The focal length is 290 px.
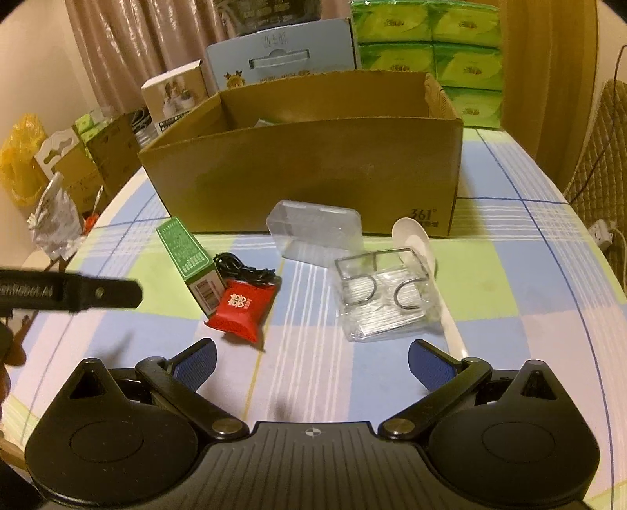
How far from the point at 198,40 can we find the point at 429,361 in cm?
171.8

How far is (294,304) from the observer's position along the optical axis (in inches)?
10.25

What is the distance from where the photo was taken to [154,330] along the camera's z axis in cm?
26.4

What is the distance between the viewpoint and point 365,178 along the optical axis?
9.84 inches

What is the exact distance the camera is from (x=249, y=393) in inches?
8.19

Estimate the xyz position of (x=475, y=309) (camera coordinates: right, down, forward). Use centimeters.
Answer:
(13.9, 3.3, 22.2)

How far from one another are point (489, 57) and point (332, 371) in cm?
54.5

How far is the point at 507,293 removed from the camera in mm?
225

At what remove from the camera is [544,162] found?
0.663 meters

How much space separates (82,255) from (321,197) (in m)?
0.427

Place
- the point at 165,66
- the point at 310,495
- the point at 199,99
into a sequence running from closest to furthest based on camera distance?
the point at 310,495 < the point at 199,99 < the point at 165,66

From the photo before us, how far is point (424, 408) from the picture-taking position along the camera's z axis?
6.3 cm

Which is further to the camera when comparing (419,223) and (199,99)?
(199,99)

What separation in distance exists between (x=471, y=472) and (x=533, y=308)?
0.240 meters

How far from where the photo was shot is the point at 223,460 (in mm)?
46

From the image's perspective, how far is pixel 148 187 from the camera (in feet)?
1.626

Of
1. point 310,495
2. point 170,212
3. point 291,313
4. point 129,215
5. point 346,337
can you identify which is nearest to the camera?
point 310,495

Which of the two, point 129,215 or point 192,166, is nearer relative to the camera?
point 192,166

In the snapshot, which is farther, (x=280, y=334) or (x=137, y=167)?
(x=137, y=167)

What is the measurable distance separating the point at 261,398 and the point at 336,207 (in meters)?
0.172

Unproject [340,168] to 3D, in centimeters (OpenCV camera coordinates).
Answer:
(2.5, -9.1, 24.7)

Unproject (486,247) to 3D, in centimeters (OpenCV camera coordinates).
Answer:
(18.0, -2.5, 26.6)

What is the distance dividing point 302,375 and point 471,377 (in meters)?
0.156
